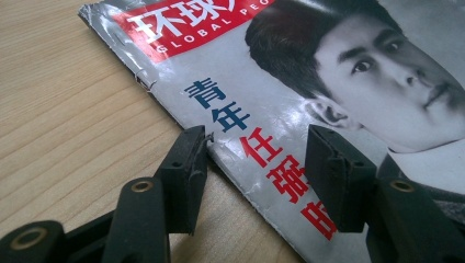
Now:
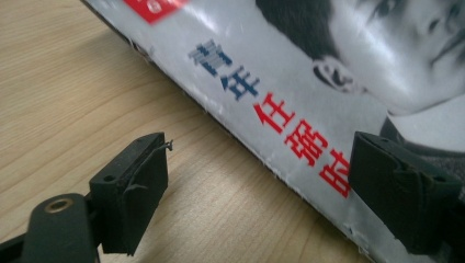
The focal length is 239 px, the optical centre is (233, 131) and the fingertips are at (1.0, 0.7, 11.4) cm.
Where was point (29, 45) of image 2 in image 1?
[32, 24]
